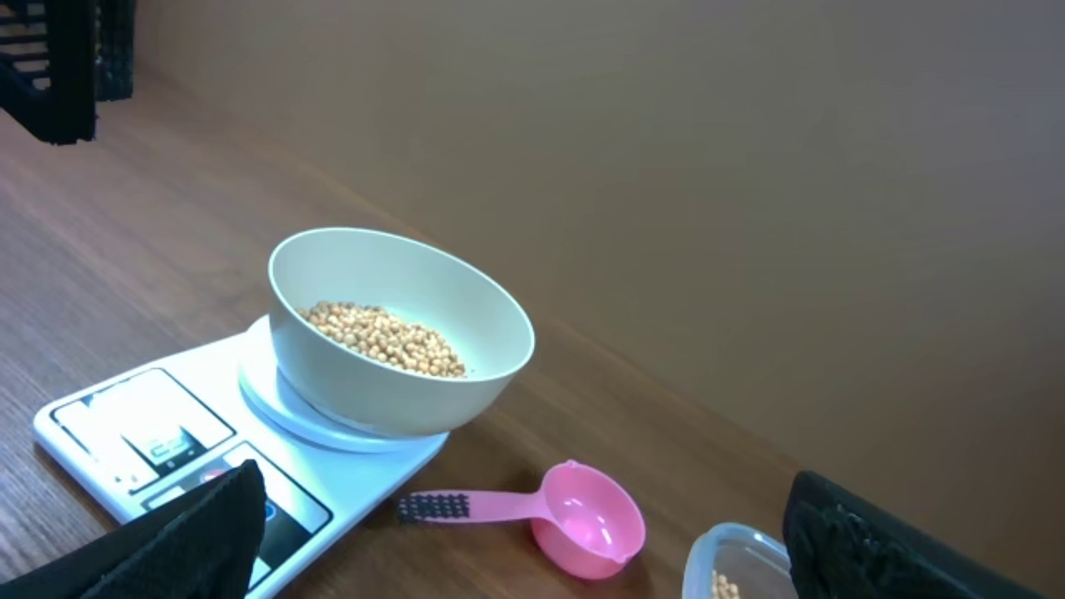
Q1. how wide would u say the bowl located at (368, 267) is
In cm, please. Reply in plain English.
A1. About 16.0 centimetres across.

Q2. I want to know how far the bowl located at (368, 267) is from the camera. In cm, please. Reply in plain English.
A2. I'd estimate 39.8 centimetres.

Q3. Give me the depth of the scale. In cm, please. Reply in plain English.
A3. The camera is 29.5 centimetres from the scale.

